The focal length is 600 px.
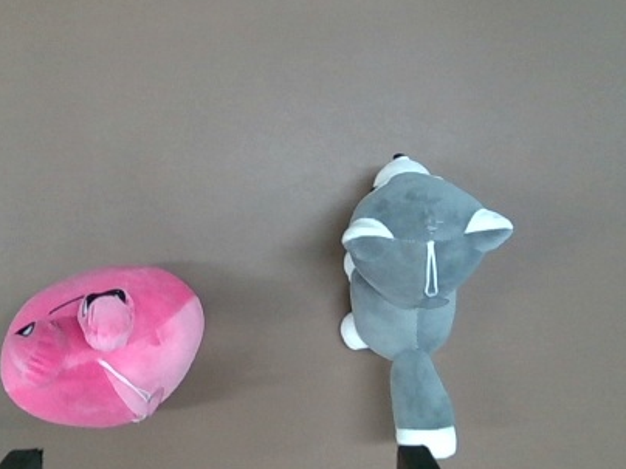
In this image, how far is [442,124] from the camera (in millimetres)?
646

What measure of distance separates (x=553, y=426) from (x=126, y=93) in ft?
1.90

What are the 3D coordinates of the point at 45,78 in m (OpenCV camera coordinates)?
(-0.281, -0.165, 0.608)

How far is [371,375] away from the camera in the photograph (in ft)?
2.13

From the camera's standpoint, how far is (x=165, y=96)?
61.9 cm

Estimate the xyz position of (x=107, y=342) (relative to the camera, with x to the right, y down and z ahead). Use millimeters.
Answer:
(-156, 83, 444)

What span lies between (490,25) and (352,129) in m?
0.18

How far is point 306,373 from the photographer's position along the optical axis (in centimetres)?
64.3

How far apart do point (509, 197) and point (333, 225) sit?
188 mm

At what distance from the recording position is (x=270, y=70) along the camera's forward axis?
24.73 inches

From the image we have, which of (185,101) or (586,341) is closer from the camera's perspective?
(185,101)

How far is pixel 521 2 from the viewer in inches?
25.55

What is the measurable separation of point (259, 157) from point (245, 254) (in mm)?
104

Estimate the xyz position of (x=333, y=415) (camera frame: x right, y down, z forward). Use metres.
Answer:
(0.021, 0.195, 0.647)

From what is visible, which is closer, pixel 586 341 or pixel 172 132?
pixel 172 132

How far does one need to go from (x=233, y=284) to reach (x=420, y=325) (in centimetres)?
20.0

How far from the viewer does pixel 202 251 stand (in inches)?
24.74

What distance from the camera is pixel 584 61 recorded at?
25.86 inches

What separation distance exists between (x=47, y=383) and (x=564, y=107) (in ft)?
1.88

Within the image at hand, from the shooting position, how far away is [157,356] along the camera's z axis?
20.01 inches
